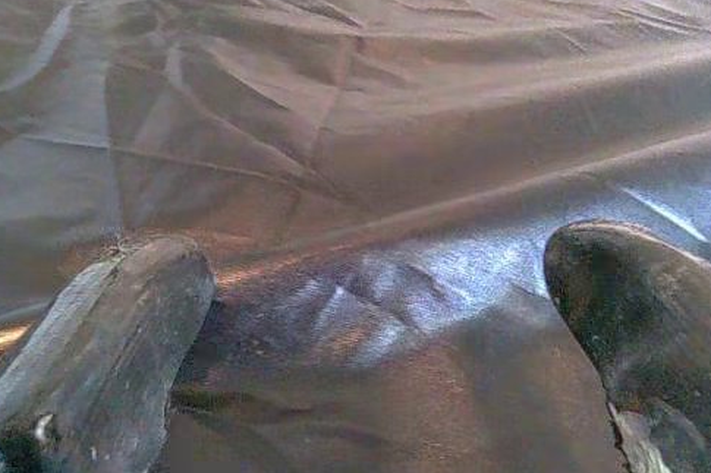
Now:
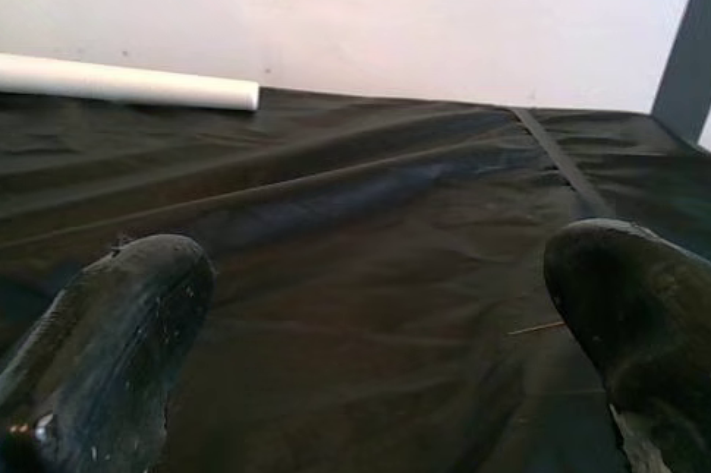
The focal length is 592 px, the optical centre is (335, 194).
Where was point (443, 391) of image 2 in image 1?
out of view
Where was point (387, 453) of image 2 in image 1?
out of view
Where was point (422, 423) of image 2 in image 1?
out of view
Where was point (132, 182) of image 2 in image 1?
[630, 70]
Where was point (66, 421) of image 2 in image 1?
on the gripper
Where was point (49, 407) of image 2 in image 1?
on the gripper
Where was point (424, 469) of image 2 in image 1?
out of view
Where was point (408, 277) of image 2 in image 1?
out of view
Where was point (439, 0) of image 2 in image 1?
out of view
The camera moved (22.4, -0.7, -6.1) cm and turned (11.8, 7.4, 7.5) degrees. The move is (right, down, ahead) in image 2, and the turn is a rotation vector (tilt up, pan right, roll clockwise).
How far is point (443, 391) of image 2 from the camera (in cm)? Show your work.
In image 1: out of view, so can't triangulate
Depth by eye ≈ 21.3 cm
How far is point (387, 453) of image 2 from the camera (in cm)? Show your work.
In image 1: out of view, so can't triangulate
Depth by eye ≈ 18.6 cm
